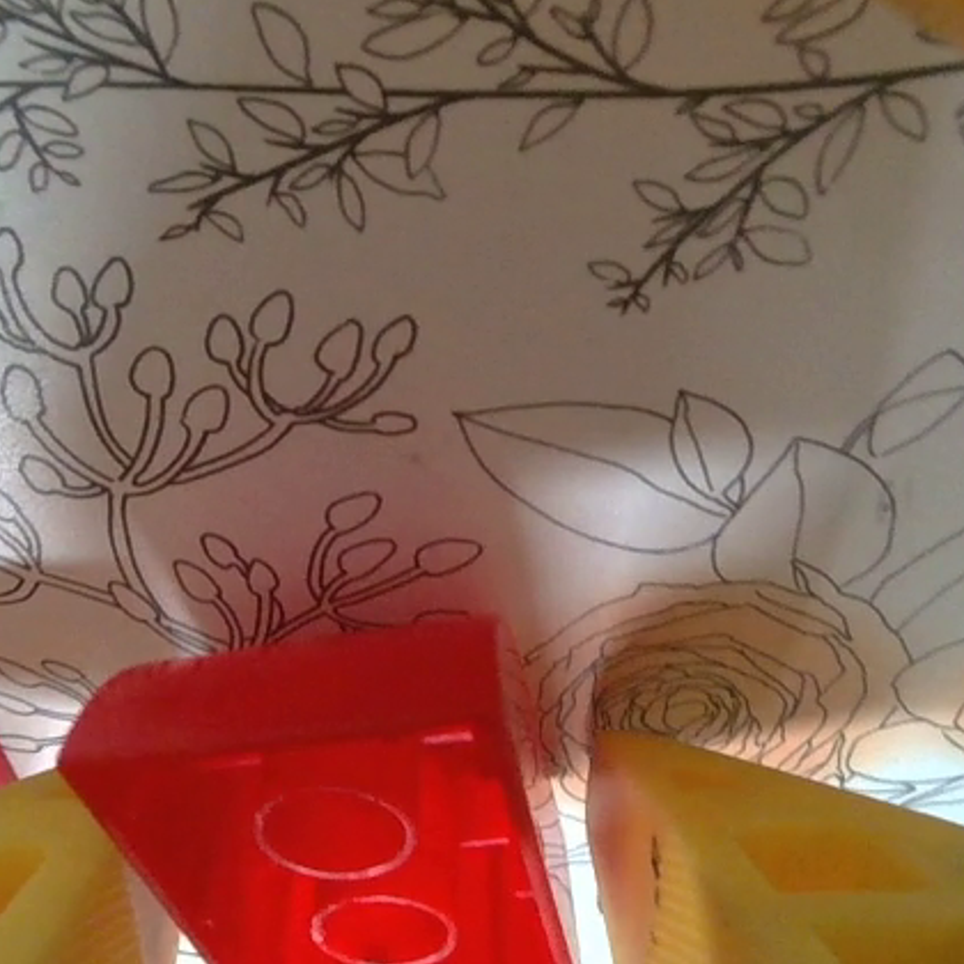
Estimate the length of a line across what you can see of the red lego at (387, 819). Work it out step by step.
Actual span ~ 3.3 cm
Edges: (130, 860), (527, 798)
Apparent span = sqrt((527 - 130)**2 + (860 - 798)**2) = 402 px
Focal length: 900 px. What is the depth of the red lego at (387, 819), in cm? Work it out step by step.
Depth = focal length * actual span / apparent span = 900 * 3.3 / 402 = 7.4 cm
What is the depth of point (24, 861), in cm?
7.0
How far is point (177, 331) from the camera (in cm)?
6.9
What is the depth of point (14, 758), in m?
0.10
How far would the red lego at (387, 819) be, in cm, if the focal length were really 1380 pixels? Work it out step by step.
Depth = focal length * actual span / apparent span = 1380 * 3.3 / 402 = 11.3 cm
